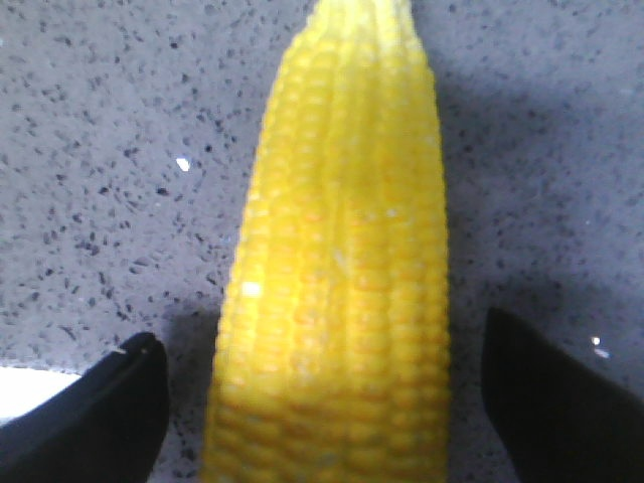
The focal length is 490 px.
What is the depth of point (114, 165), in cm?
13.7
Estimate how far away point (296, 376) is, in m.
0.091
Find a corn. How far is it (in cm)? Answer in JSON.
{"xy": [329, 389], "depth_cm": 8.9}
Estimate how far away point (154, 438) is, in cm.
10.8
